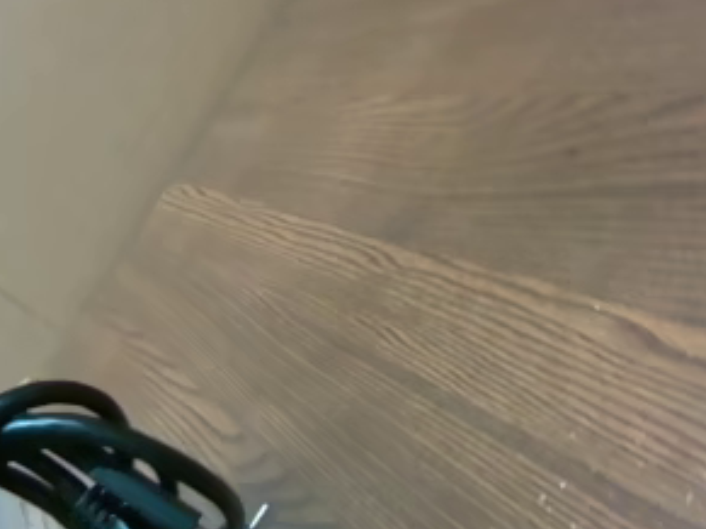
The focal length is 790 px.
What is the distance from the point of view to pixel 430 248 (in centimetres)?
50.3

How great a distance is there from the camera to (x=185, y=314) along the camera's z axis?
70.4 centimetres

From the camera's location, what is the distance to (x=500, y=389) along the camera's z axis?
399mm

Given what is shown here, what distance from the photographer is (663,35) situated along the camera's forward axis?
18.22 inches

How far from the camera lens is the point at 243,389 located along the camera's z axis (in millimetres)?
564

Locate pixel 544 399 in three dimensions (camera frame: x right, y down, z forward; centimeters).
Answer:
(8.7, 6.3, 37.6)

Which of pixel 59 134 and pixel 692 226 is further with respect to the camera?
pixel 59 134

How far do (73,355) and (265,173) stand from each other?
31.6 cm

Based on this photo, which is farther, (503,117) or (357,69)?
(357,69)

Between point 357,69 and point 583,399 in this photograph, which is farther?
point 357,69

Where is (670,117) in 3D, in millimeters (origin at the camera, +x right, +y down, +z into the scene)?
(159, -74, 423)

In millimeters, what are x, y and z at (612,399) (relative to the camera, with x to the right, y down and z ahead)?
(110, 58, 352)

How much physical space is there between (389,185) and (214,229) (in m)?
0.242

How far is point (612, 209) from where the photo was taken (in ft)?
1.360

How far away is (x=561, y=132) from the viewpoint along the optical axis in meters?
0.477

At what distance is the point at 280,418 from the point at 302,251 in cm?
15.2

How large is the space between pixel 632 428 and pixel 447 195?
22.1 cm

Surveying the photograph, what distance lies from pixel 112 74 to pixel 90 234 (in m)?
0.189

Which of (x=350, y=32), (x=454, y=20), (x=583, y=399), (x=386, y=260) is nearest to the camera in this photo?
(x=583, y=399)

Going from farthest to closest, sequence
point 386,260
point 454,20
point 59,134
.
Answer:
point 59,134
point 454,20
point 386,260

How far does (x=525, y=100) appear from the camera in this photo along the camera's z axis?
520mm

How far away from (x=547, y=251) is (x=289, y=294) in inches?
8.74

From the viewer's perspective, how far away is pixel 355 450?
44.6 cm
